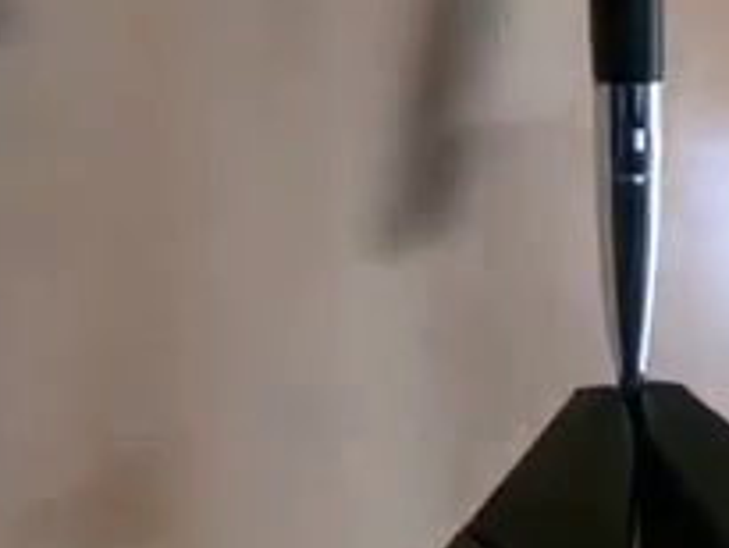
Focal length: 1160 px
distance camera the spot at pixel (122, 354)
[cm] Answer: It's about 17.0 cm away.
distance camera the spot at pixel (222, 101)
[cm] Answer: It's about 17.0 cm away.
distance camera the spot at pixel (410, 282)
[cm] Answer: It's about 19.2 cm away.
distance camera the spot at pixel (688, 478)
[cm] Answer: It's about 8.1 cm away.
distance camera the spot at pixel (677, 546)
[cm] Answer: It's about 8.0 cm away.
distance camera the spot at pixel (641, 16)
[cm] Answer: It's about 9.7 cm away.
